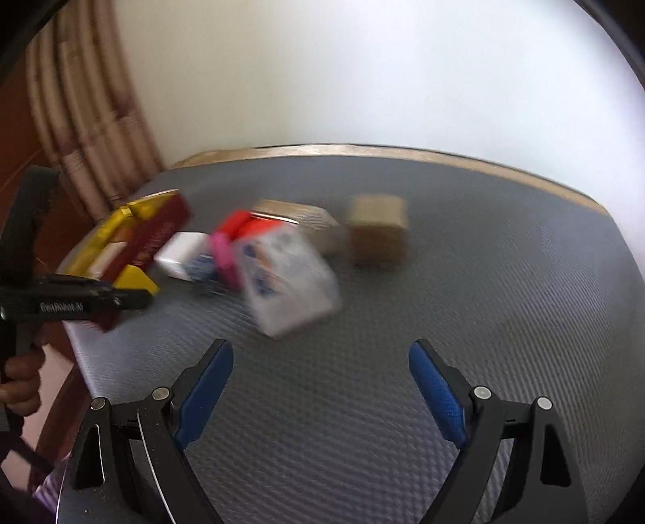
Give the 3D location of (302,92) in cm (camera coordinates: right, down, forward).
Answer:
(-4.6, -39.4, 44.6)

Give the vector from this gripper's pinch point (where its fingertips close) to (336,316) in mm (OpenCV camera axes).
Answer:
(9, 0, 67)

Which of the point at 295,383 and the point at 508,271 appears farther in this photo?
the point at 508,271

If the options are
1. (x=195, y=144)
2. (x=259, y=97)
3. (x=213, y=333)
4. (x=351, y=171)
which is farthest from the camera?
(x=195, y=144)

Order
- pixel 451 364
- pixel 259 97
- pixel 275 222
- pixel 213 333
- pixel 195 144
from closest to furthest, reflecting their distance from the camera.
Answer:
pixel 451 364, pixel 213 333, pixel 275 222, pixel 259 97, pixel 195 144

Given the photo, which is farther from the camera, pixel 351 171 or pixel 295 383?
pixel 351 171

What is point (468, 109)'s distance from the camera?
0.339 metres

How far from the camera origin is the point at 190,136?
61.1 cm

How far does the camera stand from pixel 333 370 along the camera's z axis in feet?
0.547

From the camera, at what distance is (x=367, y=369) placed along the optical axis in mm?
164

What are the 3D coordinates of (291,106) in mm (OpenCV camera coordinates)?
(-74, -379, 480)

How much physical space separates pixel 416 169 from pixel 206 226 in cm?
31.7

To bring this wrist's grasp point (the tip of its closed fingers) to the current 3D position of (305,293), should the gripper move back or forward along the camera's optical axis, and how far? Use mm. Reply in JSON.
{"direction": "forward", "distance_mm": 45}

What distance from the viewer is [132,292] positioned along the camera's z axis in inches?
6.64

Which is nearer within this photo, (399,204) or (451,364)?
(451,364)

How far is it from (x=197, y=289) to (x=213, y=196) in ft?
0.671

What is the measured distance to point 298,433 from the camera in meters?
0.139

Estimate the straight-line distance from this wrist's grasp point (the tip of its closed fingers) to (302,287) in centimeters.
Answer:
5.2

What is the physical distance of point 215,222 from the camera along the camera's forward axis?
1.029 ft

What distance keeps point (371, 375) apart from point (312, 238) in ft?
0.426

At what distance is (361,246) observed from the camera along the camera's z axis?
0.212m

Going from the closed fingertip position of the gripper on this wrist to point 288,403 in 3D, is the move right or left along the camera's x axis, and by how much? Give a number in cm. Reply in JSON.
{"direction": "left", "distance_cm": 2.6}

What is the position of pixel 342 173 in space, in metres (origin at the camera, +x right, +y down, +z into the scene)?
(0.027, -0.143, 0.346)

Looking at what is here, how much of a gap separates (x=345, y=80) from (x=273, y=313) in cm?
48.0

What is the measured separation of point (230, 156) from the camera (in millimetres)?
549

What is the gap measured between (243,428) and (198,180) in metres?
0.462

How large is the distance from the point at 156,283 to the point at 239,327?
0.459 ft
